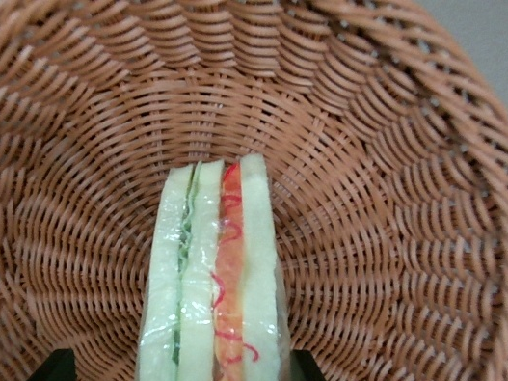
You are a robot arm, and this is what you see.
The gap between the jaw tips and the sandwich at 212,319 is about 4 cm.
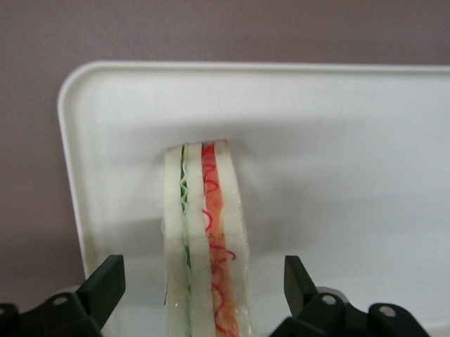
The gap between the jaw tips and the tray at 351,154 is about 15 cm.
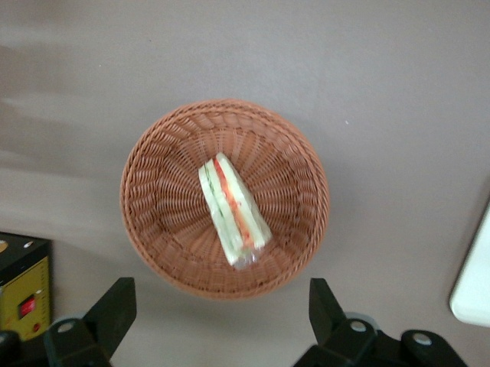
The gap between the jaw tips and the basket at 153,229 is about 32 cm.
